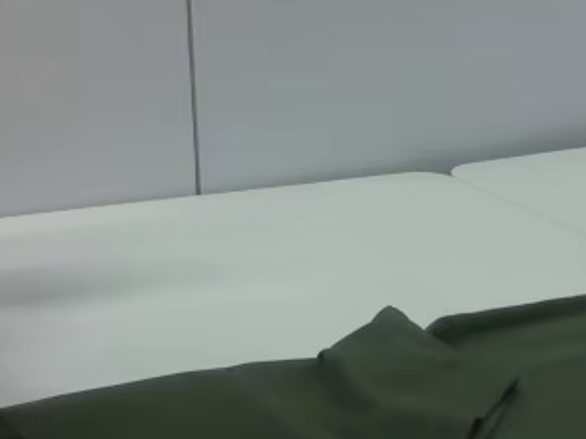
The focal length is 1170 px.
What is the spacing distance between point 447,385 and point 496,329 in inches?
3.67

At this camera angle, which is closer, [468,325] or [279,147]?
[468,325]

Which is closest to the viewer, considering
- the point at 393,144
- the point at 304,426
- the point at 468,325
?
the point at 304,426

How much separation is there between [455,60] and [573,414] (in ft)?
1.68

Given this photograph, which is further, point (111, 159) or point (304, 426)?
point (111, 159)

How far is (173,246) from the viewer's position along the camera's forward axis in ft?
2.62

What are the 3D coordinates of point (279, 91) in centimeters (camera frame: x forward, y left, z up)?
(93.8, 1.1, 10.1)

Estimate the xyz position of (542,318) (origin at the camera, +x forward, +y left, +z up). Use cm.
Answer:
(64.8, -13.9, -5.5)

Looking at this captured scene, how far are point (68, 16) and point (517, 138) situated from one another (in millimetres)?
406

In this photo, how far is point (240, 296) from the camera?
700mm

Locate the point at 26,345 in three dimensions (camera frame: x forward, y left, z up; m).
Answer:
(0.632, 0.142, -0.068)

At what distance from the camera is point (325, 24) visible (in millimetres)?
937

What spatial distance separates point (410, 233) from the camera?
81.8 centimetres

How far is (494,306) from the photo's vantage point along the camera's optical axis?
0.67m

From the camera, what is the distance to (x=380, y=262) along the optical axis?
75.9 centimetres

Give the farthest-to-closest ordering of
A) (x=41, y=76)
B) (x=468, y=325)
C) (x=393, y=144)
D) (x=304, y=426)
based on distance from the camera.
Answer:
1. (x=393, y=144)
2. (x=41, y=76)
3. (x=468, y=325)
4. (x=304, y=426)

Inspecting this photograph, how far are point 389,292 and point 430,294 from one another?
0.081ft

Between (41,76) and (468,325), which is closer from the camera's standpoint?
(468,325)

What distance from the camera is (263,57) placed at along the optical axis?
92.5 centimetres

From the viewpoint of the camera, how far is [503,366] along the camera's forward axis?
0.58m

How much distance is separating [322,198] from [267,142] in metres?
0.07

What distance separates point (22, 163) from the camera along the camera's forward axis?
2.850 ft

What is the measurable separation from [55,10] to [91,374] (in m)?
0.35
